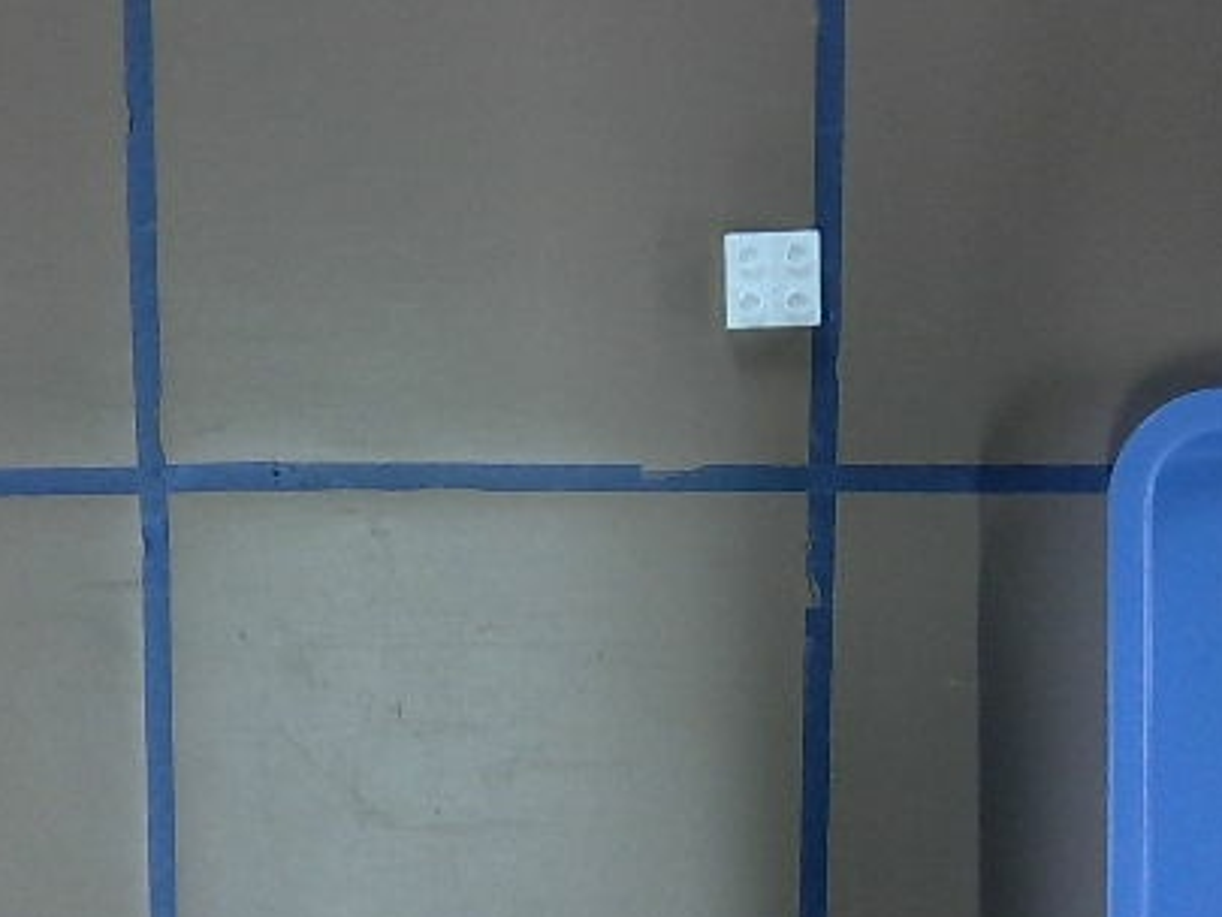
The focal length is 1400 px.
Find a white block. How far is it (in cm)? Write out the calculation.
Position in the image: (767, 266)
Edge pixels: (725, 279), (819, 279)
Size in pixels = 819 - 725 = 94 px
Physical size: about 3.1 cm
Depth = focal length * physical size / size in pixels = 1400 * 3.1 / 94 = 46.2 cm
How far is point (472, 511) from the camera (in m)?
0.50
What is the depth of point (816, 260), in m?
0.47
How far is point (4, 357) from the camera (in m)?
0.50
